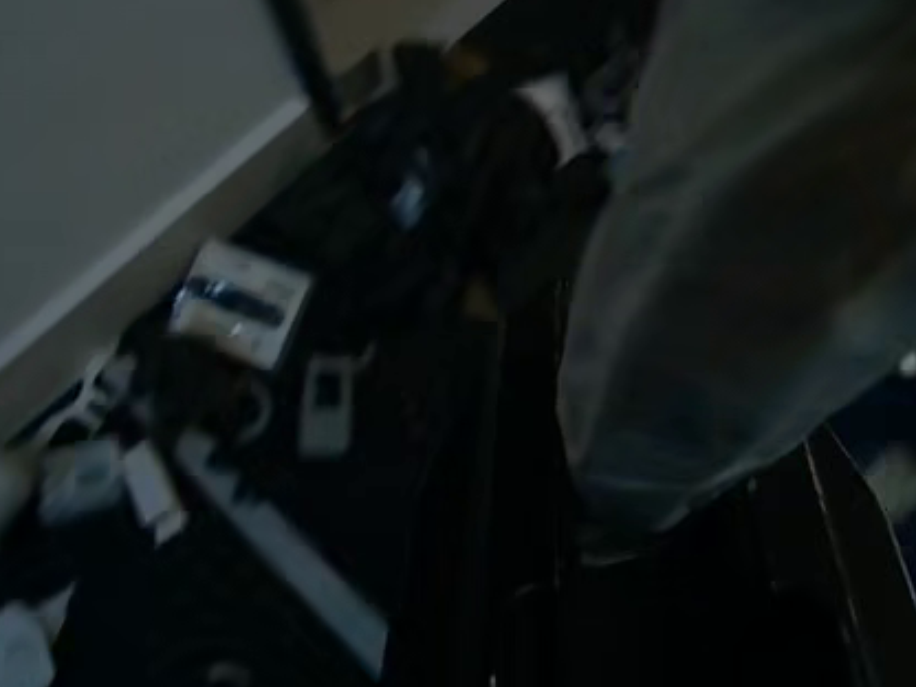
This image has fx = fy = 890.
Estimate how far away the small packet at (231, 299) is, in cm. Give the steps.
True size ≈ 9.7 cm
Opposite edges: (186, 280), (293, 326)
Size in the image = √((293 − 186)² + (326 − 280)²) = 116 px
Depth = focal length × true size / size in the image = 890 × 9.7 / 116 = 74.4 cm
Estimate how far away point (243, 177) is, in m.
0.733
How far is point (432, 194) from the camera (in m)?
0.712
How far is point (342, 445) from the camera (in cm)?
67.6
